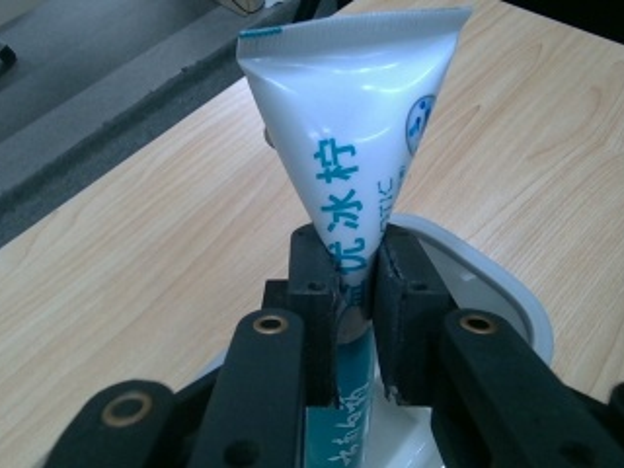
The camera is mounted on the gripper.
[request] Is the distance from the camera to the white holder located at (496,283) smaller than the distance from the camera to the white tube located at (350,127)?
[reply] No
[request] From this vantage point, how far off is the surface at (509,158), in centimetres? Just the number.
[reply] 30.7
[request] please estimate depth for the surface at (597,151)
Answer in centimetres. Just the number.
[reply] 30.3
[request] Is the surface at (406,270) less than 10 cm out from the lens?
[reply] Yes
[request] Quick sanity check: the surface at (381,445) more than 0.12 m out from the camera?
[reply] Yes
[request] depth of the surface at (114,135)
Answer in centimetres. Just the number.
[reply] 119.6
